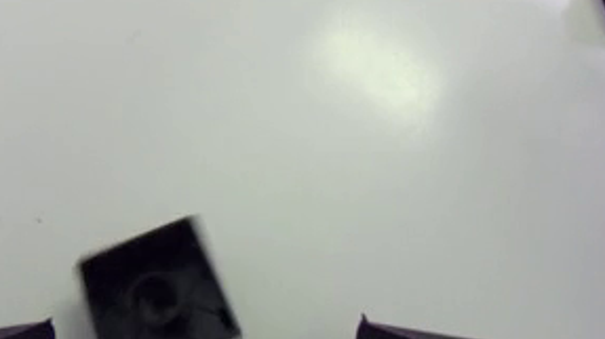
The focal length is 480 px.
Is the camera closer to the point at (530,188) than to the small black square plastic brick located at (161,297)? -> no
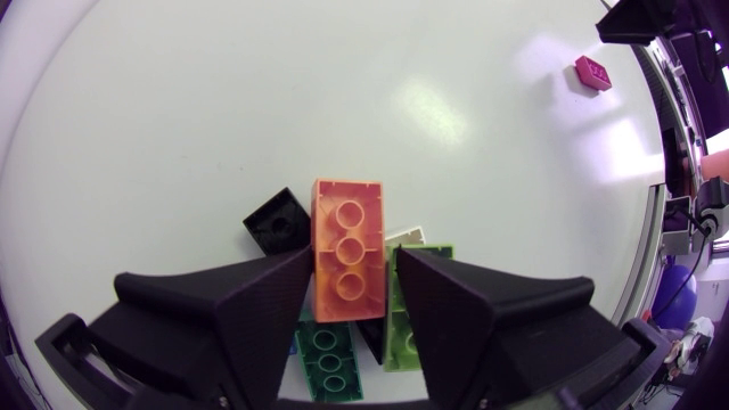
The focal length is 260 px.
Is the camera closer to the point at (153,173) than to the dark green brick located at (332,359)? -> no
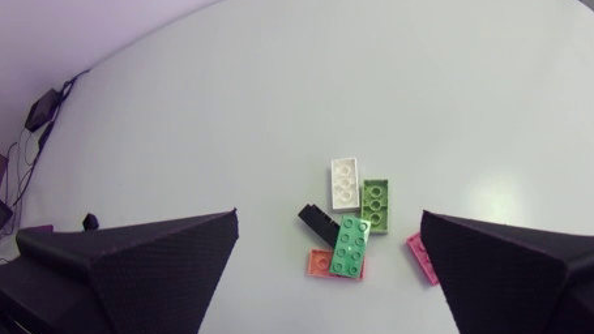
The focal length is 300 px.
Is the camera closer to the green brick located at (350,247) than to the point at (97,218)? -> yes
